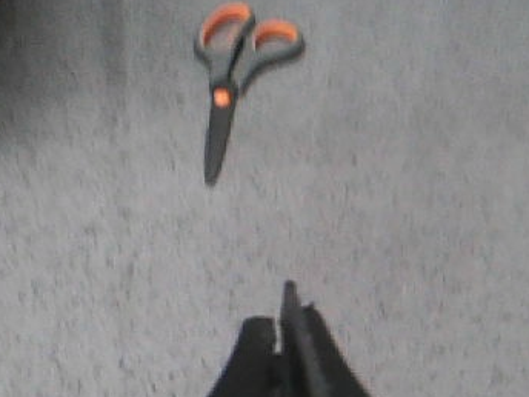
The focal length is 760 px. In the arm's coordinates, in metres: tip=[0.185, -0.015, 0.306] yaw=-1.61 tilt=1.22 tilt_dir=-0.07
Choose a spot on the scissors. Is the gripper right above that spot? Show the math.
Scissors: at (237, 45)
Going straight down, the gripper lands: below the image
Gap right in the image ≈ -0.017 m
Gap up in the image ≈ 0.404 m
Image right, in the arm's axes = (cos(yaw), sin(yaw)) = (cos(-1.61), sin(-1.61)) = (-0.039, -0.999)
Image up, in the arm's axes = (-sin(yaw), cos(yaw)) = (0.999, -0.039)
Move = gap right · image right + gap up · image up = -0.017 · (-0.039, -0.999) + 0.404 · (0.999, -0.039) = (0.404, 0.001) m
Target = tip + move = (0.185, -0.015) + (0.404, 0.001) = (0.589, -0.014) m
Distance to move = √(0.404² + 0.001²) = 0.404 m
Lined up (within 0.02 m)? 0.404 ≥ 0.02, so no
